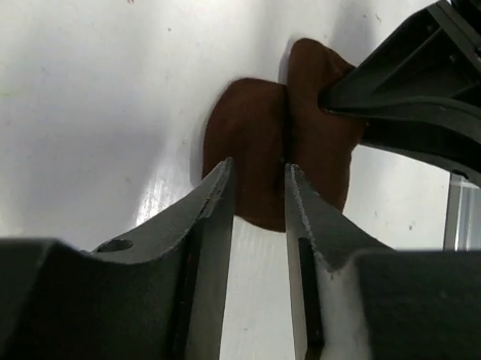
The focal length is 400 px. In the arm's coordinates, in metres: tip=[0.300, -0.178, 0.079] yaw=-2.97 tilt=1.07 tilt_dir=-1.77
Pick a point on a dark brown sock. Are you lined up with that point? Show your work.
Dark brown sock: pixel (244, 131)
Going straight down, the gripper lands at: (188, 166)
Offset right in the picture ≈ 0.024 m
Offset up in the picture ≈ 0.018 m
Picture right, in the arm's axes = (cos(yaw), sin(yaw)) = (cos(-2.97), sin(-2.97)) = (-0.985, -0.171)
Picture up, in the arm's axes = (-sin(yaw), cos(yaw)) = (0.171, -0.985)
Move = offset right × picture right + offset up × picture up = 0.024 × (-0.985, -0.171) + 0.018 × (0.171, -0.985) = (-0.021, -0.022) m
Target = tip + move = (0.300, -0.178) + (-0.021, -0.022) = (0.279, -0.200) m
Length of the move = √((-0.021)² + (-0.022)²) = 0.030 m
Lined up (within 0.02 m)? 0.030 ≥ 0.02, so no
